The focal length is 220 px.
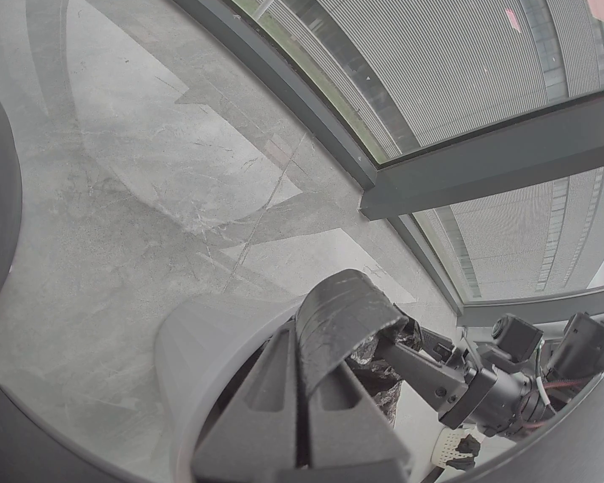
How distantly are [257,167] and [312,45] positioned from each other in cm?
32.8

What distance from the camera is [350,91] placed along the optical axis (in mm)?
468

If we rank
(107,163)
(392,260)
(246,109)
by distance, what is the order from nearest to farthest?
(107,163) → (246,109) → (392,260)

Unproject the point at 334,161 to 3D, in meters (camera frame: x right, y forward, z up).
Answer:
(0.093, 0.588, 0.225)

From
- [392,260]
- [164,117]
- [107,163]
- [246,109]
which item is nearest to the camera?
[107,163]

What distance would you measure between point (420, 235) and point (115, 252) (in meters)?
0.95

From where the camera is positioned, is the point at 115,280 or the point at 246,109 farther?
the point at 246,109

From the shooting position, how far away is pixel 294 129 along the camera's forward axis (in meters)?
0.49

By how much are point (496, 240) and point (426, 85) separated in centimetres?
73.2

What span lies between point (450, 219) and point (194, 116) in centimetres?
88.0

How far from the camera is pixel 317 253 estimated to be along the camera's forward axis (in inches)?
19.69

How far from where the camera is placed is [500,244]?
74.9 cm

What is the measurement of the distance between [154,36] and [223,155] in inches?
11.63

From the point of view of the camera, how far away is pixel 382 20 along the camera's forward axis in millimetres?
291

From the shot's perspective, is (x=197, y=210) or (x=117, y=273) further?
(x=197, y=210)

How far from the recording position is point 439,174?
18.92 inches

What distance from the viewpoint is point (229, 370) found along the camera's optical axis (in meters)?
0.10

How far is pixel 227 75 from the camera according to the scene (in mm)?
373

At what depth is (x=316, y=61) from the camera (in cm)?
42.2

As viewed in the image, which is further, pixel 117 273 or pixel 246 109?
pixel 246 109

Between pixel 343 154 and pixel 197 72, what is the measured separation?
0.41 m

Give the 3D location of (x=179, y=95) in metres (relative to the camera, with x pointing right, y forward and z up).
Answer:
(-0.220, 0.304, 0.253)

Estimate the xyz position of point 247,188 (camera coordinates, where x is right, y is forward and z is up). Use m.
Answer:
(-0.101, 0.393, 0.096)
